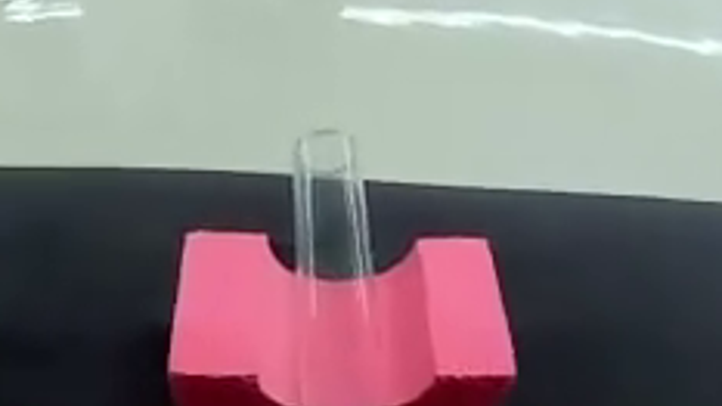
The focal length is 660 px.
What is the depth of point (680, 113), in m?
1.94
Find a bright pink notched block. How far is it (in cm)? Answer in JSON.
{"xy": [435, 364], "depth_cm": 14.7}
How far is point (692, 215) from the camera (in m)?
0.25
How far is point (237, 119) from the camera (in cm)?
171.6
